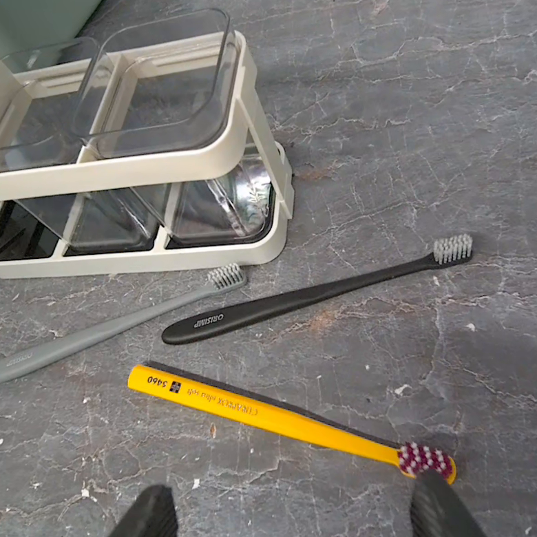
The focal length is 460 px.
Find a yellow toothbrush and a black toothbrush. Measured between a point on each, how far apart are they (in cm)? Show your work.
Yellow toothbrush: at (178, 389), depth ≈ 25.8 cm
Black toothbrush: at (454, 248), depth ≈ 25.2 cm
Gap in the image plane ≈ 16.8 cm
Depth gap = 25.8 − 25.2 = 0.6 cm
Straight-line distance = √(gap in the image plane² + depth gap²) = √(16.8² + 0.6²) = 16.8 cm
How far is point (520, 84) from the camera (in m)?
0.310
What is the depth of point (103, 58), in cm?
26.0
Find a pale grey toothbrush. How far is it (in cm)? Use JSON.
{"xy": [22, 363], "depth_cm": 29.7}
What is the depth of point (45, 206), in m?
0.278
